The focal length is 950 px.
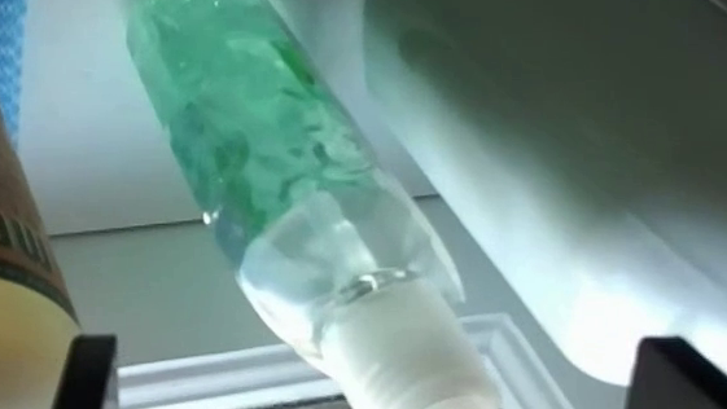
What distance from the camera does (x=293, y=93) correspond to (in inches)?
8.57

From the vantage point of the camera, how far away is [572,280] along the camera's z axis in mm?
214

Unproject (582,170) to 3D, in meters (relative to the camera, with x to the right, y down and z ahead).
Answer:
(0.044, -0.007, 0.208)

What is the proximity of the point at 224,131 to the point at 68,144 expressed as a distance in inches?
3.25

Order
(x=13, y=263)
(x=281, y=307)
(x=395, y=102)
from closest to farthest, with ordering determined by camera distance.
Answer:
(x=13, y=263), (x=281, y=307), (x=395, y=102)

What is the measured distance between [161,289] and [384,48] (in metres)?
0.10

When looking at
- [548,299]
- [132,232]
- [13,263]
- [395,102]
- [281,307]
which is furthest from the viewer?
[132,232]

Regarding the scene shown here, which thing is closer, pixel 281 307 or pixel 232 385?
pixel 281 307

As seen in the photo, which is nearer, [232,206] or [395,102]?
[232,206]

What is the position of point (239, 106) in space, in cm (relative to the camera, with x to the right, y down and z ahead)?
(-2.8, -2.2, 21.6)

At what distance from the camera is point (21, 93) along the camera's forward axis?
0.26m

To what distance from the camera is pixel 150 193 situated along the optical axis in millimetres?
300

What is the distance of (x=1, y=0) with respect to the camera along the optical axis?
9.19 inches

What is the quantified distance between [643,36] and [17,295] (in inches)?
5.85

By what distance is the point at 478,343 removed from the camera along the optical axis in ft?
1.05

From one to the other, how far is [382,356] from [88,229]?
14.7 cm

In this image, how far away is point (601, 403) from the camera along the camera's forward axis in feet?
0.98

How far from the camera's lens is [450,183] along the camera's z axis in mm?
251

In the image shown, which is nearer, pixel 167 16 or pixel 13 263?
pixel 13 263

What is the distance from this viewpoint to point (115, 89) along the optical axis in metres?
0.27

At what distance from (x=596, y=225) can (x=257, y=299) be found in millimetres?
71

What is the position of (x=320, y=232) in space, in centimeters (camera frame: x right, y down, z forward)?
(-0.9, 0.6, 19.5)

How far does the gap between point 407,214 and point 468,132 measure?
0.131 ft
